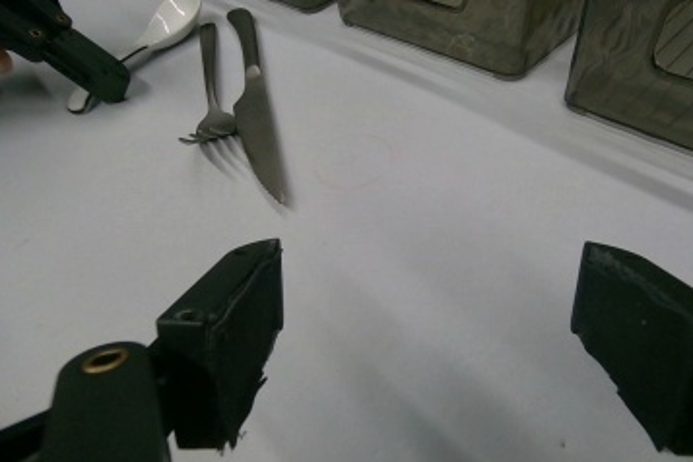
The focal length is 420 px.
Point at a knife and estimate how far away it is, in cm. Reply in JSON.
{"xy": [253, 109], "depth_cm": 24.1}
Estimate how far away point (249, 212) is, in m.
0.194
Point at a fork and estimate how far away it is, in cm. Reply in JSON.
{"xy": [216, 127], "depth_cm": 23.6}
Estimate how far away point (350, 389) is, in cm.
13.7
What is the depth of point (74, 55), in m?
0.249
